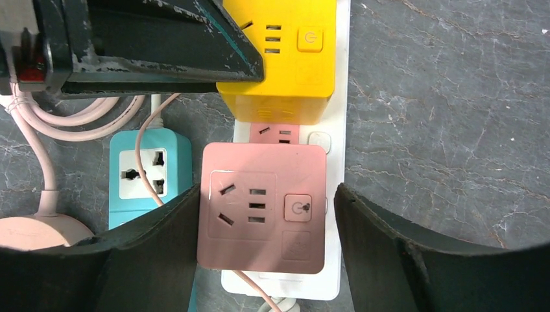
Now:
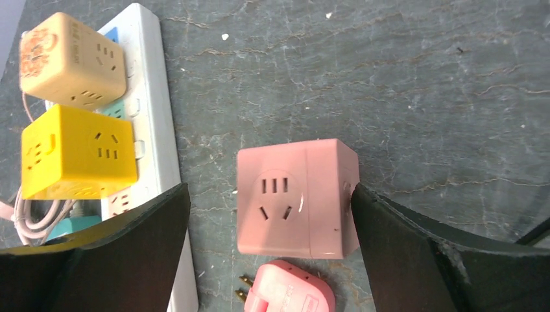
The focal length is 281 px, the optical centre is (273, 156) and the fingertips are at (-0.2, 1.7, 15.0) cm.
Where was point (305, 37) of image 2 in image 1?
[518, 40]
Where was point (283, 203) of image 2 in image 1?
out of view
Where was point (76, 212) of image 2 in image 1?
[158, 122]
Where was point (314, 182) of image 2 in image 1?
out of view
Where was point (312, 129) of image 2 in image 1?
[509, 128]
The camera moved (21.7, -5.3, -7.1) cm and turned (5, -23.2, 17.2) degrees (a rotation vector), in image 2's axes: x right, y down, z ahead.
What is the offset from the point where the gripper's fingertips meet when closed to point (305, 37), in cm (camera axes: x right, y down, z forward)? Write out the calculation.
Same point in image 1: (518, 40)
Lens distortion: small
Without the rotation = (518, 40) rotated by (-5, 23.2, -17.2) degrees = (729, -119)
Parallax in x = 729 - 305 = 424 px
Pixels from centre = 729 - 273 = 456 px
Depth = (focal length * move right - pixels from centre * move ahead) / parallax = (281 * 21.7 - 456 * (-7.1)) / 424 = (6097.7 - (-3237.6)) / 424 = 9335.3 / 424 = 22.0 cm
Right of the camera = (x - centre x) * depth / focal length = (305 - 273) * 22.0 / 281 = 2.5 cm
Down from the camera = (y - centre y) * depth / focal length = (37 - 156) * 22.0 / 281 = -9.3 cm
From the fingertips = (right, down, depth) - fingertips = (2.5, -9.3, 22.0) - (-0.2, 1.7, 15.0) = (2.7, -11.0, 7.0) cm
Would the fingertips close on that exact spot? no
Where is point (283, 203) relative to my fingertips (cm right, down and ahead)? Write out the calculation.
Same point in image 1: out of view, so can't triangulate
Estimated depth ~ 14.5 cm
Right of the camera = (x - centre x) * depth / focal length = (283 - 273) * 14.5 / 281 = 0.5 cm
Down from the camera = (y - centre y) * depth / focal length = (203 - 156) * 14.5 / 281 = 2.4 cm
From the fingertips = (right, down, depth) - fingertips = (0.5, 2.4, 14.5) - (-0.2, 1.7, 15.0) = (0.7, 0.7, -0.5) cm
Would the fingertips close on that exact spot? yes
